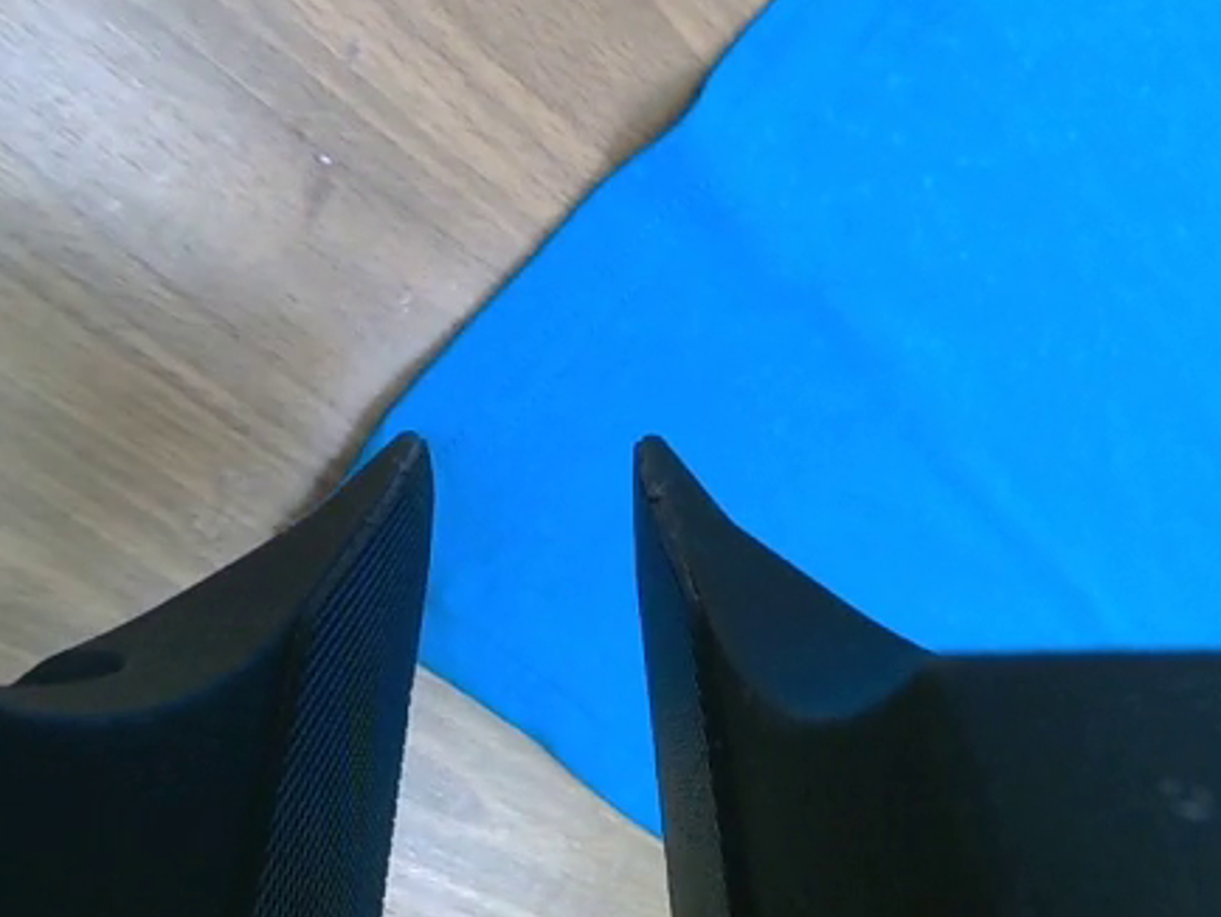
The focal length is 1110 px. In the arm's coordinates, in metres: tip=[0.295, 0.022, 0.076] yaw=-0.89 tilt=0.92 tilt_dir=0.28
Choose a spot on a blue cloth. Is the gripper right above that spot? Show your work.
Blue cloth: pixel (1031, 282)
Going straight down, the gripper lands at: (383, 411)
Gap right in the picture ≈ 0.167 m
Gap up in the picture ≈ 0.024 m
Picture right, in the arm's axes = (cos(yaw), sin(yaw)) = (cos(-0.89), sin(-0.89)) = (0.629, -0.777)
Picture up, in the arm's axes = (-sin(yaw), cos(yaw)) = (0.777, 0.629)
Move = gap right · picture right + gap up · picture up = 0.167 · (0.629, -0.777) + 0.024 · (0.777, 0.629) = (0.124, -0.115) m
Goal = tip + move = (0.295, 0.022) + (0.124, -0.115) = (0.419, -0.093) m
Distance to move = √(0.124² + (-0.115)²) = 0.169 m
Lined up (within 0.02 m)? 0.169 ≥ 0.02, so no
